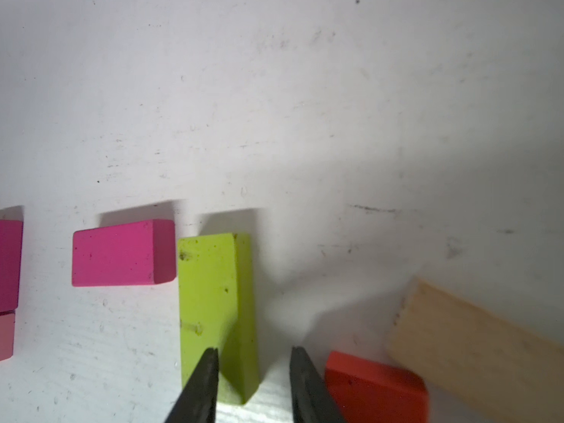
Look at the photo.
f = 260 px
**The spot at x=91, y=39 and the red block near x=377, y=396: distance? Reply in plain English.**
Measured point to point, the spot at x=91, y=39 and the red block near x=377, y=396 are 24.1 centimeters apart.

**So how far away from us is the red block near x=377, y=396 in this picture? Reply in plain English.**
Seen from the camera, the red block near x=377, y=396 lies at a depth of 8.2 centimeters.

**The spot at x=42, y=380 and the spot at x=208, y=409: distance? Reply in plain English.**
A string stretched from the spot at x=42, y=380 to the spot at x=208, y=409 would measure 15.8 centimeters.

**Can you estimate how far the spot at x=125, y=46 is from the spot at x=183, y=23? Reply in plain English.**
The real-world distance between the spot at x=183, y=23 and the spot at x=125, y=46 is approximately 4.5 centimeters.

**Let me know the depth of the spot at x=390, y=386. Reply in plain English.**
From the look of it, the spot at x=390, y=386 is 8.1 centimeters from the camera.

